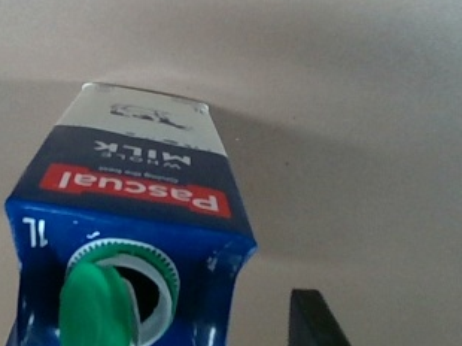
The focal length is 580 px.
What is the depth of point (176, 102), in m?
0.32
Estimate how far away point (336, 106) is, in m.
0.34
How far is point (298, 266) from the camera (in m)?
0.36
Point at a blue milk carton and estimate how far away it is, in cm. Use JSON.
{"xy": [133, 237], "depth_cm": 15.2}
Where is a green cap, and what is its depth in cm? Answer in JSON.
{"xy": [97, 310], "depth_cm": 13.3}
